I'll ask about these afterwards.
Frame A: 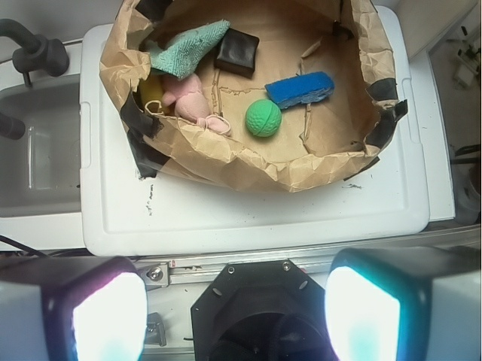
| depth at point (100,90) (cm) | 29.8 |
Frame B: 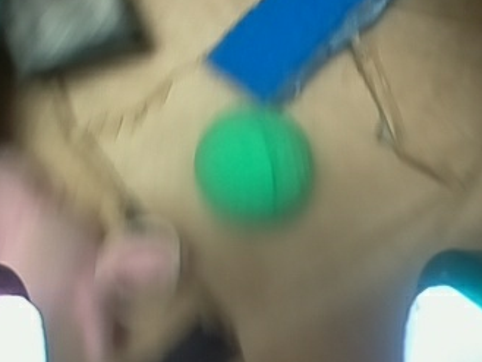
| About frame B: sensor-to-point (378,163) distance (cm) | 17.1 |
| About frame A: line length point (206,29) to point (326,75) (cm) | 14.4 |
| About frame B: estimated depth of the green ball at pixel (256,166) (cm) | 16.0 |
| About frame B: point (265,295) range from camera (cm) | 17.2 |
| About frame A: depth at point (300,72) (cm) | 29.5 |
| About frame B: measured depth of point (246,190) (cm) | 16.1 |
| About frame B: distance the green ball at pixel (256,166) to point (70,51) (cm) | 7.7 |
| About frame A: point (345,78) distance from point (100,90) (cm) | 29.5 |
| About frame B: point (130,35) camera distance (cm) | 16.5 |
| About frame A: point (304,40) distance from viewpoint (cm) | 29.7 |
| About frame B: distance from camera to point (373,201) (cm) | 17.1 |
